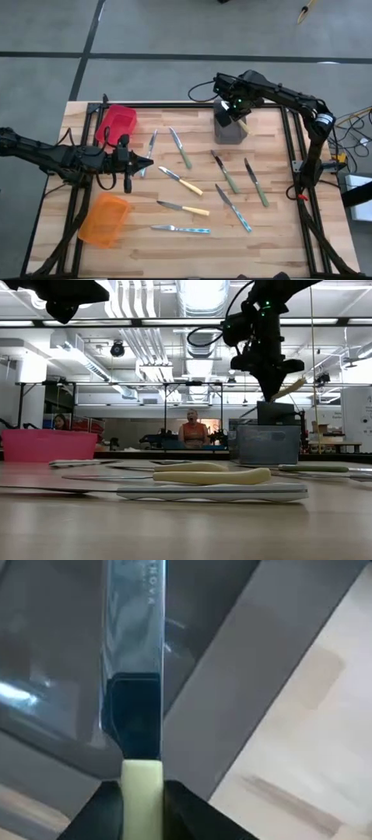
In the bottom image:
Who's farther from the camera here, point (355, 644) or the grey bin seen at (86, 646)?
Point (355, 644)
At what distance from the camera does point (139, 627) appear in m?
0.107 m
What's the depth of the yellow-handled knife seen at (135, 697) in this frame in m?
0.106 m
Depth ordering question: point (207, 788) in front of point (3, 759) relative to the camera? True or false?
False
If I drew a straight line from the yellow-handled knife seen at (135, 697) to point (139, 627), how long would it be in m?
0.018 m
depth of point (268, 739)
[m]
0.279 m
